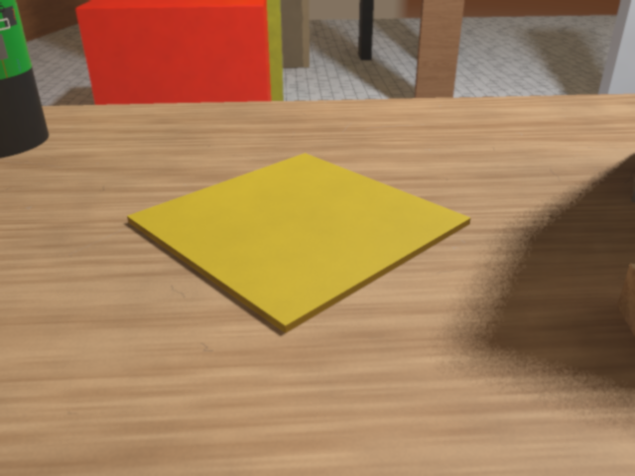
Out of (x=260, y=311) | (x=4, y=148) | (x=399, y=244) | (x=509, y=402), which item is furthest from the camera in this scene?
(x=4, y=148)

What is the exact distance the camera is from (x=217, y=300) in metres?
0.193

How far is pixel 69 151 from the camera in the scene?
31.3 cm

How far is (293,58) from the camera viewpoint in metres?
3.091

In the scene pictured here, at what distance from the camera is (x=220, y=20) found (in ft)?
6.075

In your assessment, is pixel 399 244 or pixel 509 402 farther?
pixel 399 244

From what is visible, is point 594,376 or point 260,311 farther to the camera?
point 260,311

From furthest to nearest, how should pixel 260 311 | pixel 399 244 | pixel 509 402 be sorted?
pixel 399 244 > pixel 260 311 > pixel 509 402

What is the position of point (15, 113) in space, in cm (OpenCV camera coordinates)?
(-16.0, -6.6, 30.2)

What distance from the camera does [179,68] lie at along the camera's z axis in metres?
1.921

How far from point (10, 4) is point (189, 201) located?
0.486 ft

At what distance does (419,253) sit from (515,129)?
0.162m

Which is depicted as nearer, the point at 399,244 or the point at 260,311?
the point at 260,311

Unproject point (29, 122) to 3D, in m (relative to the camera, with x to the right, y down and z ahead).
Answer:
(-0.157, -0.063, 0.311)

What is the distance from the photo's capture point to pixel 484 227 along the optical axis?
0.774ft

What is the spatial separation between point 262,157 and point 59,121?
0.146 metres

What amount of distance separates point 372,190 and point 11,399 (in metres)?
0.164

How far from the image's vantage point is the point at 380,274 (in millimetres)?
204

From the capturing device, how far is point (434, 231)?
22.7 cm

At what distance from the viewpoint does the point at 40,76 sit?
9.817 feet

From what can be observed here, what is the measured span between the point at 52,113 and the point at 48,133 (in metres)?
0.046

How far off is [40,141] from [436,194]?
0.725 feet

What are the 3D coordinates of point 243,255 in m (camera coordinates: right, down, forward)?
(-0.027, 0.006, 0.212)
